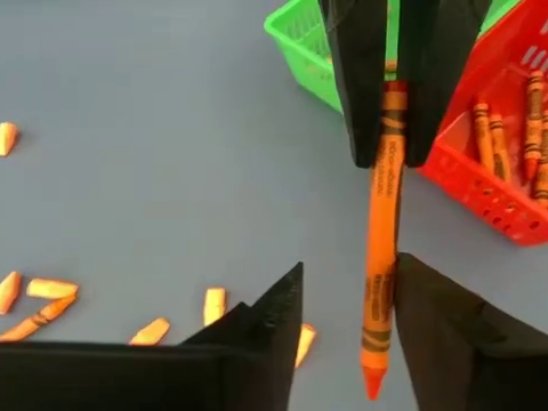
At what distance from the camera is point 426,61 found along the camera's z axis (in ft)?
0.286

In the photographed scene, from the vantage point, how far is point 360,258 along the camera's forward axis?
22.5 centimetres

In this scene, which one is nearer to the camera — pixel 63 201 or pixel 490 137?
pixel 490 137

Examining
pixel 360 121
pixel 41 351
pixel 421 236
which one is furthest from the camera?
pixel 421 236

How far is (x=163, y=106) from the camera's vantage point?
297mm

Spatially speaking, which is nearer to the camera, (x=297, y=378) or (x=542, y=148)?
(x=297, y=378)

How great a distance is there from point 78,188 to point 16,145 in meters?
0.072

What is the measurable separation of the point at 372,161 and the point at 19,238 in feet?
0.852

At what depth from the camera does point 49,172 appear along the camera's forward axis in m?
0.283

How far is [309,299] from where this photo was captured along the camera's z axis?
0.219 meters

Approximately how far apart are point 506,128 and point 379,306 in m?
0.215

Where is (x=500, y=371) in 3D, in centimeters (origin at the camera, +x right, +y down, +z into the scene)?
(3.3, 2.4, 5.1)

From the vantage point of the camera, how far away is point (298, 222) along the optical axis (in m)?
0.241

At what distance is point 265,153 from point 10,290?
18.3 centimetres

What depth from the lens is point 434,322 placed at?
0.233 feet

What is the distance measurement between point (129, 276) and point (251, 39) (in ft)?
0.704

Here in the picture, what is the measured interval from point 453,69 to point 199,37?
0.285 metres

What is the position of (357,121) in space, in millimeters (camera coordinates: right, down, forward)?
(22, -22, 95)

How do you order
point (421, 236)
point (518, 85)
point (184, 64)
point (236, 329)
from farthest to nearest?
point (184, 64) > point (518, 85) > point (421, 236) > point (236, 329)

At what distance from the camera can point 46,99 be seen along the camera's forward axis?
0.316 m

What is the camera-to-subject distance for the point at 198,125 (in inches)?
11.23

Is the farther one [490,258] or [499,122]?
[499,122]

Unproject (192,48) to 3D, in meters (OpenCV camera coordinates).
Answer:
(-0.069, -0.134, 0.321)
